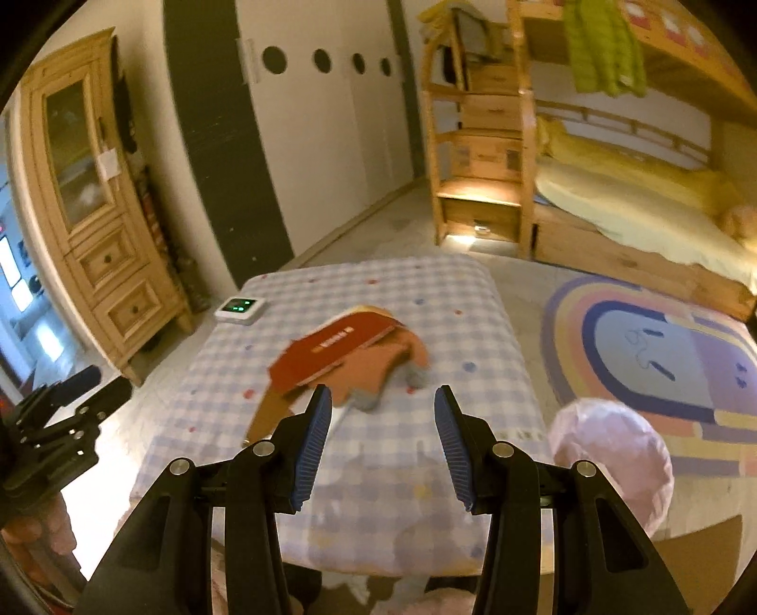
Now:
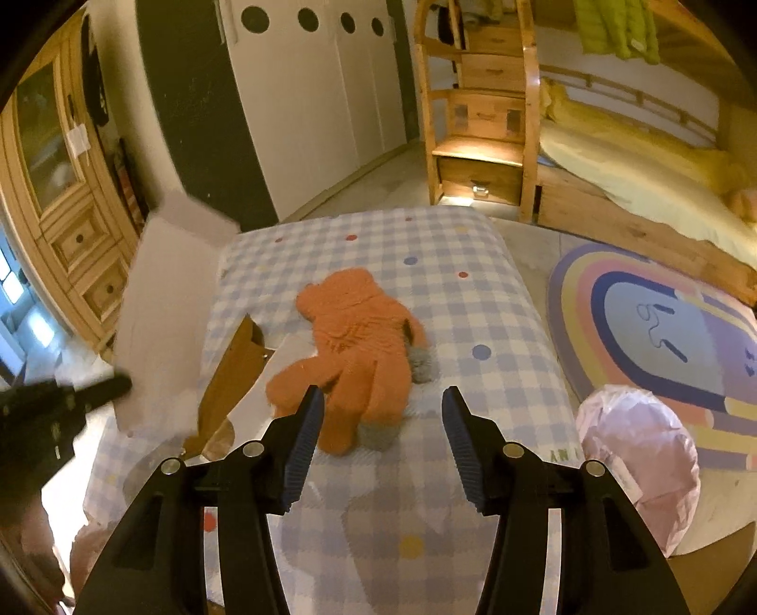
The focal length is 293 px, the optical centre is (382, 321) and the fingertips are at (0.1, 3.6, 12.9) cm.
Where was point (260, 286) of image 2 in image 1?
[301, 318]
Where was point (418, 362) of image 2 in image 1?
[425, 373]
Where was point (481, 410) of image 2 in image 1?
[469, 410]
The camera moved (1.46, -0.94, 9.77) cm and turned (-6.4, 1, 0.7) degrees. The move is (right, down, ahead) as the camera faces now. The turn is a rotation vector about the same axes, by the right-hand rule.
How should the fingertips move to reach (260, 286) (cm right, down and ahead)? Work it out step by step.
In image 1: (301, 318)
Lens distortion: too large to triangulate
Depth ≈ 31.5 cm
Right of the camera ≈ -14.0 cm
Down from the camera ≈ -4.1 cm
From the fingertips = (right, down, depth) − fingertips = (-14.0, -4.1, 31.5) − (0.1, 3.6, 12.9) = (-14.1, -7.7, 18.6) cm
Would the fingertips close on that exact spot? no
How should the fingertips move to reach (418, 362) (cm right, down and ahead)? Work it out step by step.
In image 1: (425, 373)
Lens distortion: small
With the camera's turn undone = (425, 373) rotated by (6.4, -1, -0.7) degrees = (420, 339)
Parallax in y = 339 − 362 = -23 px
Pixels from centre = 339 − 321 = 18 px
Depth = (focal length × move down − pixels from centre × move ahead) / parallax = (293 × (-0.94) − 18 × 9.77) / (-23) = (-275.42 − 175.86) / (-23) = -451.28 / (-23) = 19.6 cm
Right of the camera = (x − centre x) × depth / focal length = (418 − 382) × 19.6 / 293 = 2.4 cm
Down from the camera = (y − centre y) × depth / focal length = (362 − 321) × 19.6 / 293 = 2.7 cm
From the fingertips = (right, down, depth) − fingertips = (2.4, 2.7, 19.6) − (0.1, 3.6, 12.9) = (2.3, -0.9, 6.7) cm
Would the fingertips close on that exact spot? no
